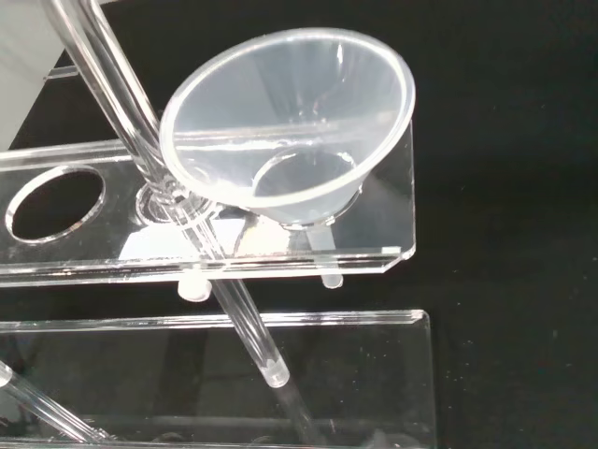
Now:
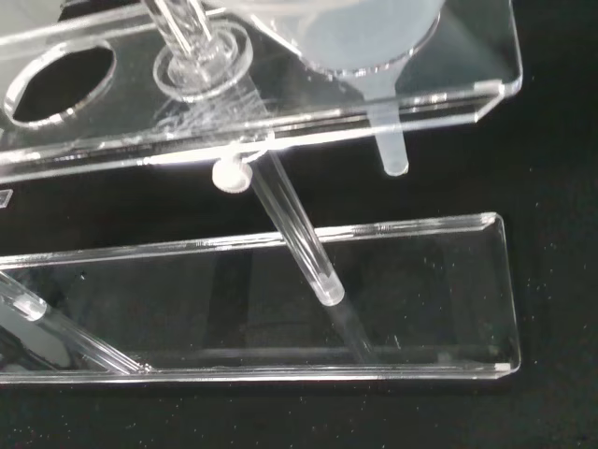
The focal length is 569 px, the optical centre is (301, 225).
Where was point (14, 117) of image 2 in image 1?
[13, 230]
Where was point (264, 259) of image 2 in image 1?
[220, 339]
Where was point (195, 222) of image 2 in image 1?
[158, 298]
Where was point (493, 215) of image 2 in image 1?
[421, 312]
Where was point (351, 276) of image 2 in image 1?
[297, 358]
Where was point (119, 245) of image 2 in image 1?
[84, 316]
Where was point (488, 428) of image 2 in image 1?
out of view
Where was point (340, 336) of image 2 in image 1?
[285, 413]
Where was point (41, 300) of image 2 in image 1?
[7, 367]
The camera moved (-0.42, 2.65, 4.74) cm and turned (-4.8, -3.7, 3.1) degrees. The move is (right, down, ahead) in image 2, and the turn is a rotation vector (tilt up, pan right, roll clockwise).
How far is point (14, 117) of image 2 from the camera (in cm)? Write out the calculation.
In image 1: (13, 230)
Lens distortion: small
Without the rotation = (13, 230) rotated by (4.8, 3.7, -3.1) degrees = (57, 197)
Disparity in y = 197 - 117 = 80 px
Pixels from centre = 197 - 225 = -28 px
Depth = (focal length * move down - pixels from centre * move ahead) / disparity = (569 * 2.65 - (-28) * 4.74) / 80 = (1507.85 - (-132.72)) / 80 = 1640.57 / 80 = 20.5 cm
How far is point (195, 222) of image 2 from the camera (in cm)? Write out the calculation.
In image 1: (158, 298)
Lens distortion: small
Without the rotation = (158, 298) rotated by (4.8, 3.7, -3.1) degrees = (200, 256)
Disparity in y = 256 - 222 = 34 px
Pixels from centre = 256 - 225 = 31 px
Depth = (focal length * move down - pixels from centre * move ahead) / disparity = (569 * 2.65 - 31 * 4.74) / 34 = (1507.85 - 146.94) / 34 = 1360.91 / 34 = 40.0 cm
